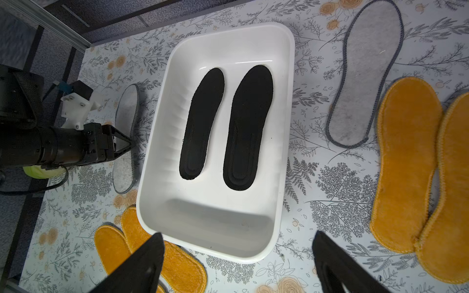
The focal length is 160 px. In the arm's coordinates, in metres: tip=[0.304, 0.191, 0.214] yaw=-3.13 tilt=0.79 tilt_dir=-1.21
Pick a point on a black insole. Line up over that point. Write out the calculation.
Black insole: at (254, 92)
Going straight down, the gripper lands at: (274, 212)
Gap right in the picture: about -0.027 m
Gap up in the picture: about 0.210 m
Picture right, in the arm's axes = (cos(yaw), sin(yaw)) = (cos(-3.13), sin(-3.13)) = (-1.000, -0.012)
Picture up, in the arm's axes = (-sin(yaw), cos(yaw)) = (0.012, -1.000)
Move = gap right * picture right + gap up * picture up = -0.027 * (-1.000, -0.012) + 0.210 * (0.012, -1.000) = (0.030, -0.210) m
Goal = tip + move = (0.304, 0.191) + (0.030, -0.210) = (0.334, -0.019) m
Length of the move = sqrt(0.030^2 + (-0.210)^2) = 0.212 m
Lined up before the move (within 0.02 m)? 0.212 >= 0.02, so no
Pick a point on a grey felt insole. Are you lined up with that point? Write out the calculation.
Grey felt insole: at (375, 34)
Going straight down, the gripper lands at: (274, 212)
Gap right in the picture: about 0.186 m
Gap up in the picture: about 0.279 m
Picture right, in the arm's axes = (cos(yaw), sin(yaw)) = (cos(-3.13), sin(-3.13)) = (-1.000, -0.012)
Picture up, in the arm's axes = (-sin(yaw), cos(yaw)) = (0.012, -1.000)
Move = gap right * picture right + gap up * picture up = 0.186 * (-1.000, -0.012) + 0.279 * (0.012, -1.000) = (-0.183, -0.281) m
Goal = tip + move = (0.304, 0.191) + (-0.183, -0.281) = (0.121, -0.090) m
Length of the move = sqrt((-0.183)^2 + (-0.281)^2) = 0.335 m
Lined up (within 0.02 m)? 0.335 >= 0.02, so no
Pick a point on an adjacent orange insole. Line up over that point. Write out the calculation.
Adjacent orange insole: at (411, 111)
Going straight down, the gripper lands at: (274, 212)
Gap right in the picture: about 0.206 m
Gap up in the picture: about 0.139 m
Picture right, in the arm's axes = (cos(yaw), sin(yaw)) = (cos(-3.13), sin(-3.13)) = (-1.000, -0.012)
Picture up, in the arm's axes = (-sin(yaw), cos(yaw)) = (0.012, -1.000)
Move = gap right * picture right + gap up * picture up = 0.206 * (-1.000, -0.012) + 0.139 * (0.012, -1.000) = (-0.204, -0.141) m
Goal = tip + move = (0.304, 0.191) + (-0.204, -0.141) = (0.100, 0.050) m
Length of the move = sqrt((-0.204)^2 + (-0.141)^2) = 0.248 m
Lined up before the move (within 0.02 m)? 0.248 >= 0.02, so no
